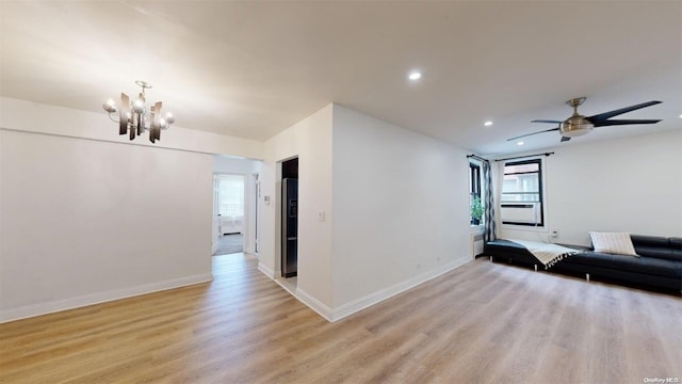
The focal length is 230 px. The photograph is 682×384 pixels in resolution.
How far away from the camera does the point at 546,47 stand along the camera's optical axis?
1.85 meters

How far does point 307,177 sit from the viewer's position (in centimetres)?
325

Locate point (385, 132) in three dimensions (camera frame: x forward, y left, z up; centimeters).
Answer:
(347, -68, 91)

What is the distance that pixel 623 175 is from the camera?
14.9 ft

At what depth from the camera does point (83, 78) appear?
2.31 m

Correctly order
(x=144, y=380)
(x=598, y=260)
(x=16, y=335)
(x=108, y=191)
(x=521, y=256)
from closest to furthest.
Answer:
1. (x=144, y=380)
2. (x=16, y=335)
3. (x=108, y=191)
4. (x=598, y=260)
5. (x=521, y=256)

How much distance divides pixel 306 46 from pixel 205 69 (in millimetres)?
1055

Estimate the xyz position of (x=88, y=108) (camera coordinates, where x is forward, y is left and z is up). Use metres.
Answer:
(3.07, 3.42, 1.14)

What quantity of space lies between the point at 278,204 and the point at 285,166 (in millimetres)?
804

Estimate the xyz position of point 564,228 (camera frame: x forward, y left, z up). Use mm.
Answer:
(5219, -5155, -849)

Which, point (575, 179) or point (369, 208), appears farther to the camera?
point (575, 179)

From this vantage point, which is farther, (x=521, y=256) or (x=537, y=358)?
(x=521, y=256)

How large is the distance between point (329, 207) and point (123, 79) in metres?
2.54

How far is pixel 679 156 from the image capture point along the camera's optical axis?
4055 mm

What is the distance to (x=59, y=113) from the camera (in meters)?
3.00

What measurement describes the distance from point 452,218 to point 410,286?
194cm

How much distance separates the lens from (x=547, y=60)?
2020mm

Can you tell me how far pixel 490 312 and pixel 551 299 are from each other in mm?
1193

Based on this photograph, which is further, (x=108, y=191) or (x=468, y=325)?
(x=108, y=191)

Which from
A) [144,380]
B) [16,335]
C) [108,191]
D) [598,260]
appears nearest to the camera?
[144,380]

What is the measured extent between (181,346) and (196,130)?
3.28 meters

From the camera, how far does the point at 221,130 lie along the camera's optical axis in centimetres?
401

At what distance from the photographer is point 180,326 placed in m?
2.56
